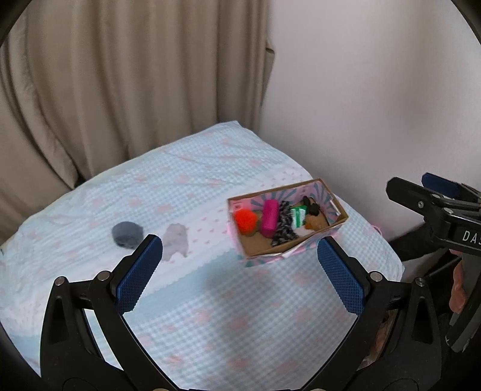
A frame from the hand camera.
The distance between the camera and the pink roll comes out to 49 cm.
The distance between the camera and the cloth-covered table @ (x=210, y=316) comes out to 37 cm.
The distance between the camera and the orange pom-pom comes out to 49 cm.
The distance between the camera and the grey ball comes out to 43 cm.
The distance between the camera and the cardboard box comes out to 45 cm.
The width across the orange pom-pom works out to 6 cm.
